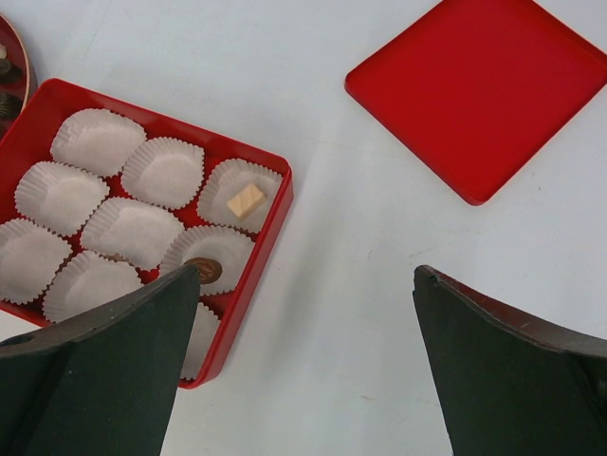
If a level laser beam moves downward across the image from its top, which of the tan cube near (243, 204) or the red square lid does it cross first?

the red square lid

Coming at the red square lid from the side opposite the gripper: is that from the right or left in the image?

right

If this photo were printed on clear film and viewed from the front, would the red square lid be on the left or right of the tan cube near (243, 204)?

right

Reading the picture as a north-up map, is the tan cube near (243, 204) further north than the red square lid?

no

If you covered the half of the photo that does show the part of the red box near (58, 99), which half would stay visible, left or right?

right

